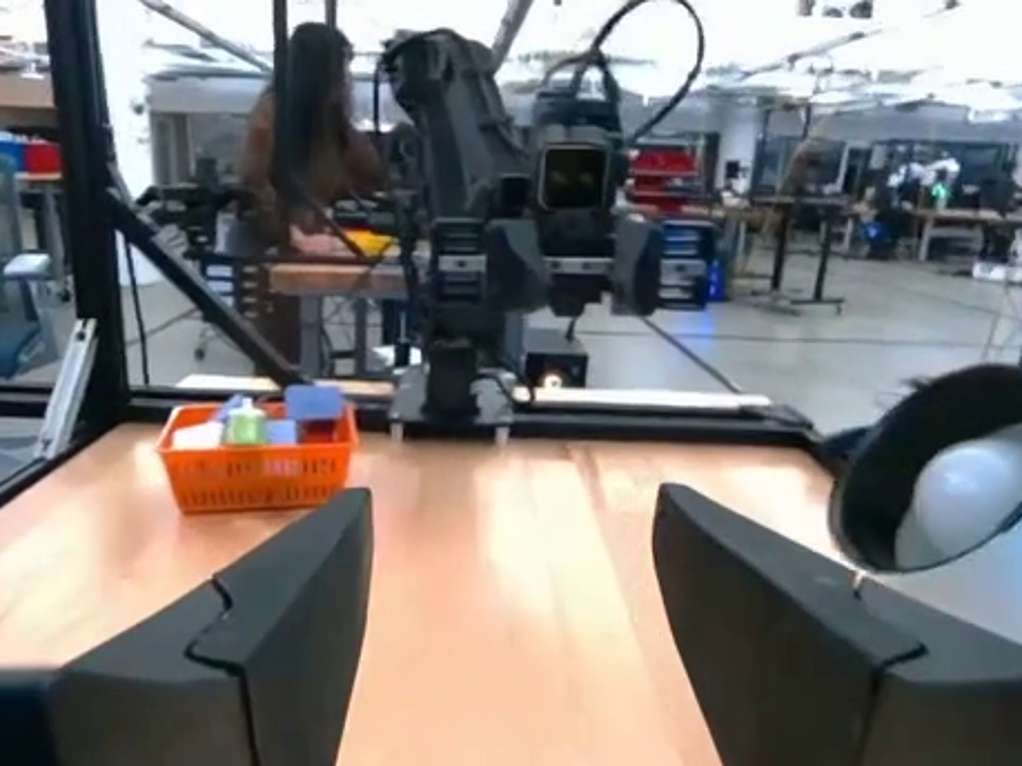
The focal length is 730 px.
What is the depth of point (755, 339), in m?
4.883
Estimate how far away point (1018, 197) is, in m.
4.878
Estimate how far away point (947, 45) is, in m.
4.643
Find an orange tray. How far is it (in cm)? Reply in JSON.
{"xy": [246, 477], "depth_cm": 54.2}
